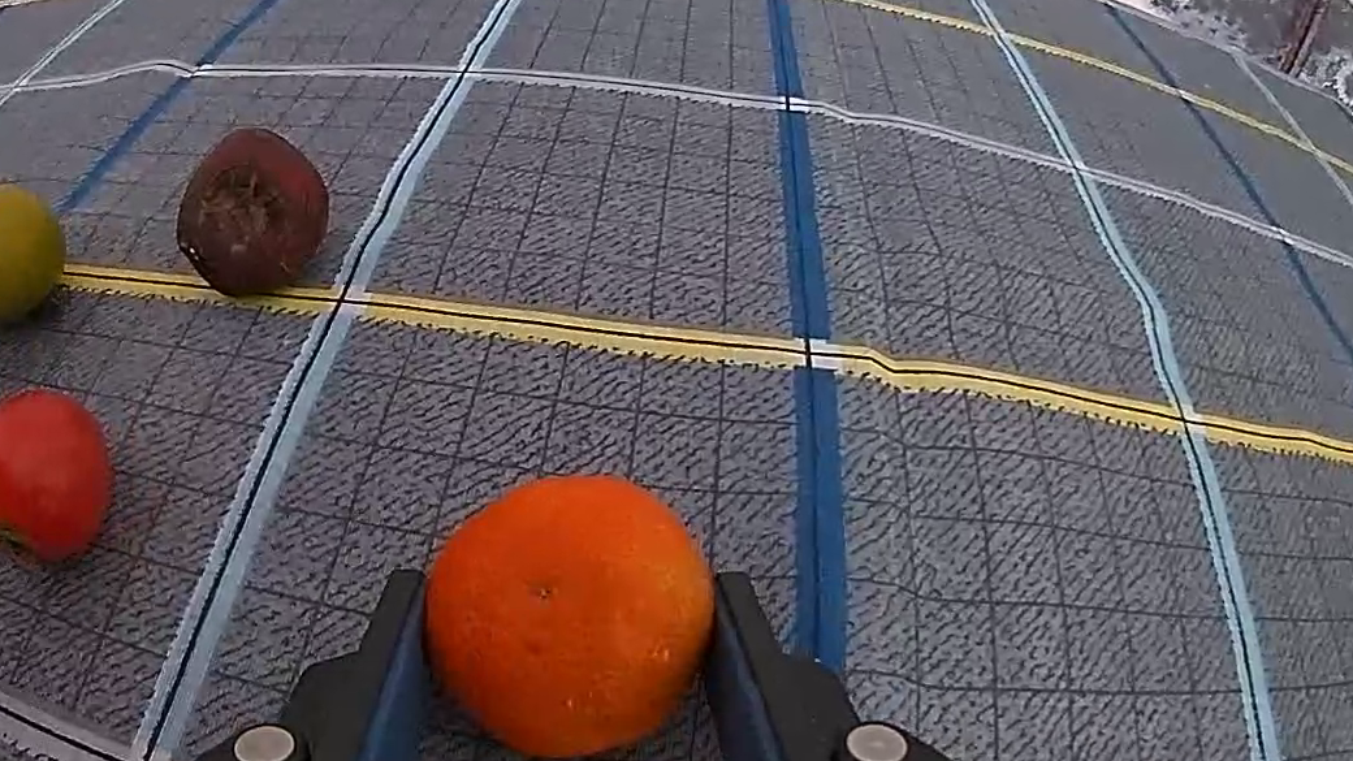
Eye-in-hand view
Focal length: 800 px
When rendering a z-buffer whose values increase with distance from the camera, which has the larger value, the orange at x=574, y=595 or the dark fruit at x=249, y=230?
The dark fruit
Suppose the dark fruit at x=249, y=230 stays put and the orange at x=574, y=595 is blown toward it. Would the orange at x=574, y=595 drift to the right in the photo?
No
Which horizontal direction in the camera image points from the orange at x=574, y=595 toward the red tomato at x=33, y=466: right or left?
Left
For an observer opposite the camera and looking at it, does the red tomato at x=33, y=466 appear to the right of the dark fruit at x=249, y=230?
Yes
